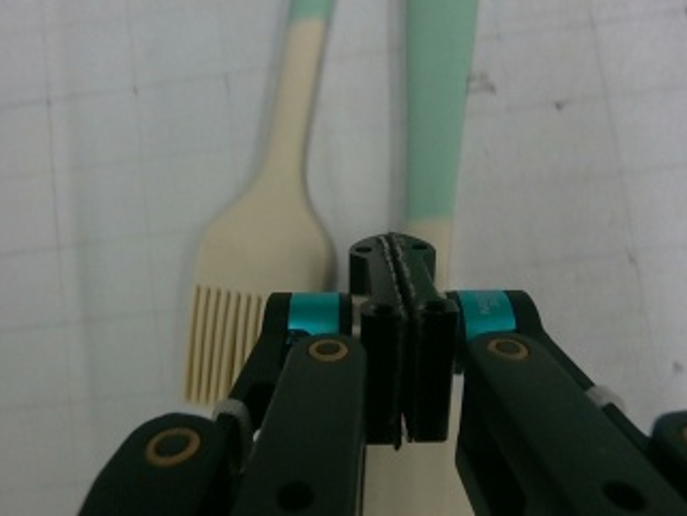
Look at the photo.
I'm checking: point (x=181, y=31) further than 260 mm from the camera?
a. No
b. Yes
a

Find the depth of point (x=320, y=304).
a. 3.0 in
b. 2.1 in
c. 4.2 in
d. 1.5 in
a

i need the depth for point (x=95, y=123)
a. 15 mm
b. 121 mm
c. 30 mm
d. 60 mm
b

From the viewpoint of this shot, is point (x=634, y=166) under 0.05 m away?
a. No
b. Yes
a

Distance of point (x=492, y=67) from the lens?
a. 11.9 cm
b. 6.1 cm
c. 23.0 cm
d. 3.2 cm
a

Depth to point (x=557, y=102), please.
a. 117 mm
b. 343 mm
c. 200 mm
a

